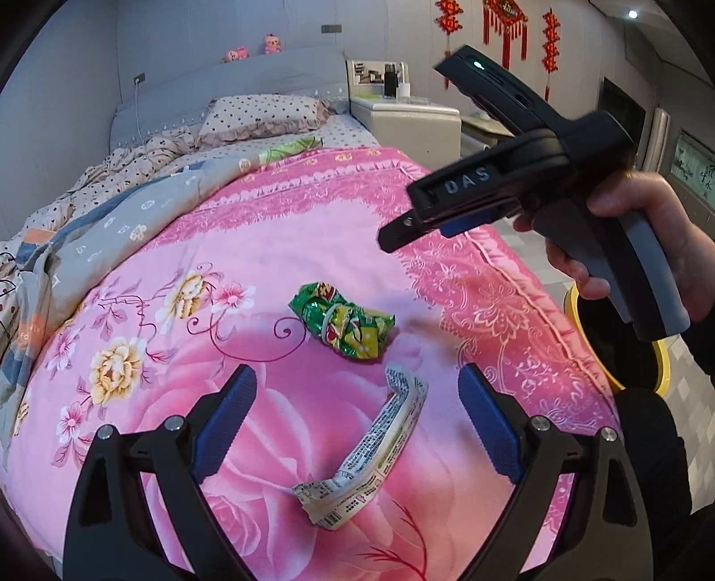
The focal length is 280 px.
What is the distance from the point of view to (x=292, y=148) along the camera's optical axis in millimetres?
800

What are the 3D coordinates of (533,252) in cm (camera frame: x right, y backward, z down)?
(91.0, -121.3, -19.5)

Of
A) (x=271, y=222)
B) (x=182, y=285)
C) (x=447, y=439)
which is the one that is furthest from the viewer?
(x=271, y=222)

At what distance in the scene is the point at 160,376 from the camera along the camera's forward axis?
0.746 feet

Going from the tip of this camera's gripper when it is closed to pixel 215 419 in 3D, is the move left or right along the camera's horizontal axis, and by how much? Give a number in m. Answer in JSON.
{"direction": "left", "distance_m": 0.048}

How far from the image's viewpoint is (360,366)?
23.2cm

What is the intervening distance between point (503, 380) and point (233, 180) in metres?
0.747

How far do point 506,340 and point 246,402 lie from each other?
230 mm

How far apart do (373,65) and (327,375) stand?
2207 millimetres

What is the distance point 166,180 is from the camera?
0.628 metres

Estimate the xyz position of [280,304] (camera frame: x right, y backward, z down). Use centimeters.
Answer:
(-9.1, -31.1, 1.7)

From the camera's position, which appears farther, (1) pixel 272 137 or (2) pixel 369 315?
(1) pixel 272 137

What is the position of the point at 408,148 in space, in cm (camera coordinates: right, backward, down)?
(23.2, -115.8, -66.9)

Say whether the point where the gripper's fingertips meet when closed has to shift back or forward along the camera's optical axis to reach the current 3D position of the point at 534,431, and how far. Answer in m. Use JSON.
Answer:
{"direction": "back", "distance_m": 0.066}

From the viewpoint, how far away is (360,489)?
138 millimetres

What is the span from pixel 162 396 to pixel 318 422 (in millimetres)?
164

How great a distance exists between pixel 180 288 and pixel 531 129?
0.423 meters

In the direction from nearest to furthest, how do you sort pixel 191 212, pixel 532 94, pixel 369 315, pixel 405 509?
pixel 532 94, pixel 405 509, pixel 369 315, pixel 191 212

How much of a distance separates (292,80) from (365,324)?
197.7cm

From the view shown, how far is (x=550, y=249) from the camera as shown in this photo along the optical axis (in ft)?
0.453

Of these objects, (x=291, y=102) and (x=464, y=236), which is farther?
(x=291, y=102)

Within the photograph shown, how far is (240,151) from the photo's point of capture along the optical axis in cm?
111.5

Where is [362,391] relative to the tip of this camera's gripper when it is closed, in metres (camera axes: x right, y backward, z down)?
(0.003, -0.083, 0.048)

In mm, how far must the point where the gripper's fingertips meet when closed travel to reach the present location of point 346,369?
108

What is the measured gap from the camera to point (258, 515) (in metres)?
0.131

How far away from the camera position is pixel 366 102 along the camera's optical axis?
3.833 feet

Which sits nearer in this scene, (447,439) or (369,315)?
(447,439)
